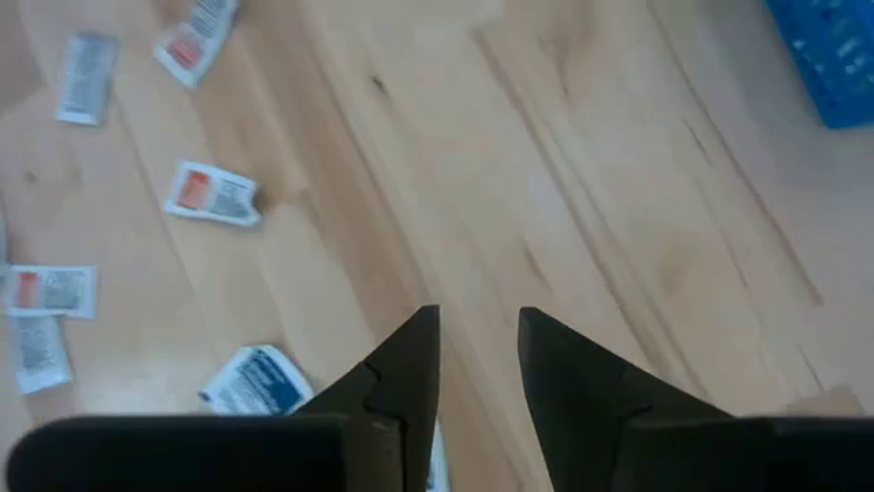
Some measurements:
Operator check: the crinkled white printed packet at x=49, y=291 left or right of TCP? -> left
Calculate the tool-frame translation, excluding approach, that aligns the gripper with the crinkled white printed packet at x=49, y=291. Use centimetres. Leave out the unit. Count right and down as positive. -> (-24.4, 6.2)
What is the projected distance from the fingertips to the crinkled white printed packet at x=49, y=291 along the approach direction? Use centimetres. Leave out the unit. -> 14.1
